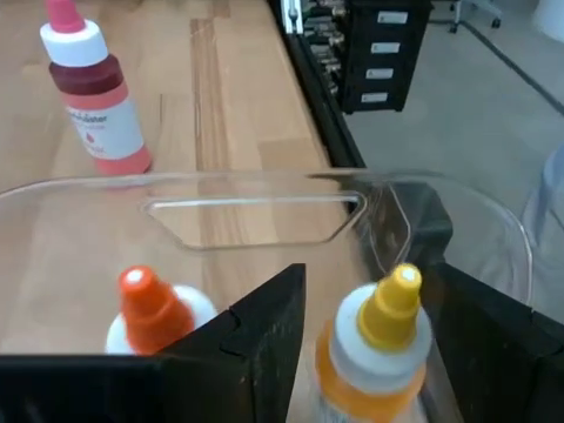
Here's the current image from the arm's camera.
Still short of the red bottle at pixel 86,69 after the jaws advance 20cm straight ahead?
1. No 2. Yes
1

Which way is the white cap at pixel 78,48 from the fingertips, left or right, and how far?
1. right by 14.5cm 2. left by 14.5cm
2

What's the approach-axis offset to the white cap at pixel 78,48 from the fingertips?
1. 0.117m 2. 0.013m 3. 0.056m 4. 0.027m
1

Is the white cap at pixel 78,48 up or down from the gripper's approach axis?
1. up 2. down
1

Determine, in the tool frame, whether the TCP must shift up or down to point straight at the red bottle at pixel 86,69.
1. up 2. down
1

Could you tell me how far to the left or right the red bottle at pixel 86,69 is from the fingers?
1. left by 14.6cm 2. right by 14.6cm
1

